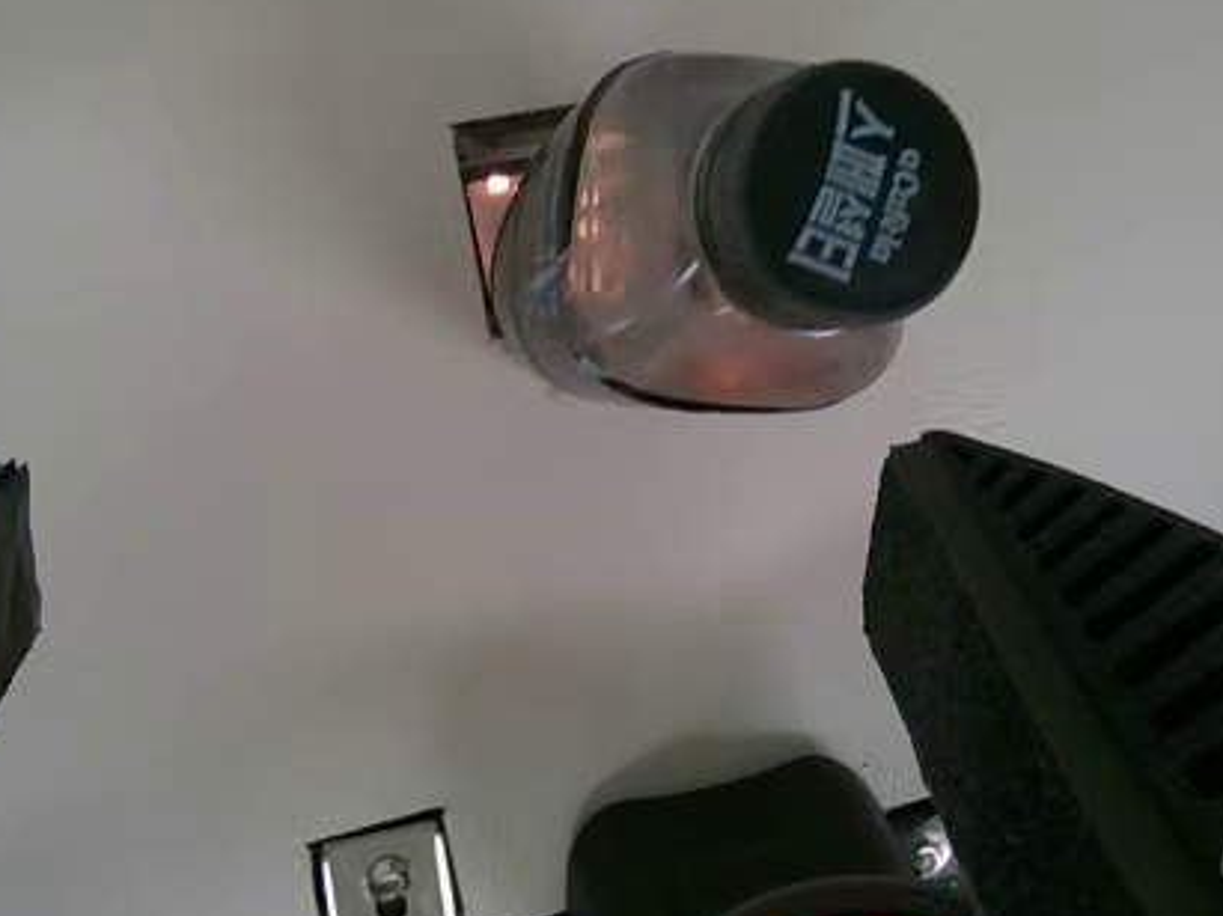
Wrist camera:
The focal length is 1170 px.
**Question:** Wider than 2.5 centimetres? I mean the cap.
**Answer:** yes

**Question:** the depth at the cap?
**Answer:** That's 16.9 centimetres.

